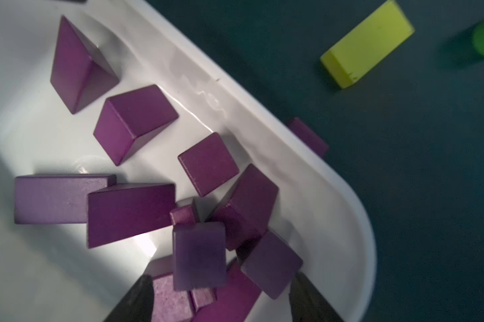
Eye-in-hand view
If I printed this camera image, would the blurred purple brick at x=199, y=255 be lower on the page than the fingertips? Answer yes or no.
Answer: No.
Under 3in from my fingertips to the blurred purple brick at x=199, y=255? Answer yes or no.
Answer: Yes.
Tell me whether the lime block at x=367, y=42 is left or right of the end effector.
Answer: Right.
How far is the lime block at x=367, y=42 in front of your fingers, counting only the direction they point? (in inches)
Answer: About 4.9in.
